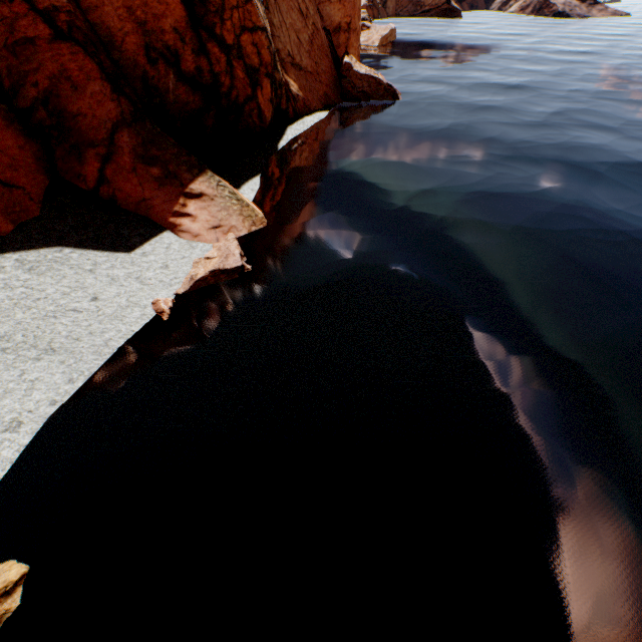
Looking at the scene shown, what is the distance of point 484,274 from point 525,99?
2699cm

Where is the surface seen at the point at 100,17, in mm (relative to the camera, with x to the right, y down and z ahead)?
(-8794, -12119, 12820)

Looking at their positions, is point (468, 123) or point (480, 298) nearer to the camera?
point (480, 298)

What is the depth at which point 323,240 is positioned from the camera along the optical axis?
42.5 feet

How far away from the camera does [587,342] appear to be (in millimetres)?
9445

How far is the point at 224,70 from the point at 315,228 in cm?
1126

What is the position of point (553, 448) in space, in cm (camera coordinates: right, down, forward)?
(528, 291, 730)

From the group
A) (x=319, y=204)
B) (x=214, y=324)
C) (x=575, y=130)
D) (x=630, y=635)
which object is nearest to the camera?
(x=630, y=635)

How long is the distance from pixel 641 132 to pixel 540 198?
1521 cm

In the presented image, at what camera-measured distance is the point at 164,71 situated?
1534cm

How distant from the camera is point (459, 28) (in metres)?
65.9

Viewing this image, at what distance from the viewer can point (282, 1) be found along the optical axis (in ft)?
72.2

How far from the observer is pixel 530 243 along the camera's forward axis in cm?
1297

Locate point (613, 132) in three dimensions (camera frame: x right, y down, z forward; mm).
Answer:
(20283, -13046, 22266)

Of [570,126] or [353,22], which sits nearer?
[570,126]

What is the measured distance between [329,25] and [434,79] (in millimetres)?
11695

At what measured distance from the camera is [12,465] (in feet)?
22.8

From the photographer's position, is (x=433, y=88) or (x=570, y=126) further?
(x=433, y=88)

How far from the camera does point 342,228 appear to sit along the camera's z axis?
13.6 m

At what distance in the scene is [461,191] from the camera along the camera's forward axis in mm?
15992

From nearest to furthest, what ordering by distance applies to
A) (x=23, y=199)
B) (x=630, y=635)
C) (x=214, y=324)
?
(x=630, y=635) → (x=214, y=324) → (x=23, y=199)

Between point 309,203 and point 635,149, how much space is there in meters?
21.3

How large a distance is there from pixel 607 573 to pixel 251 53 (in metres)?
24.5
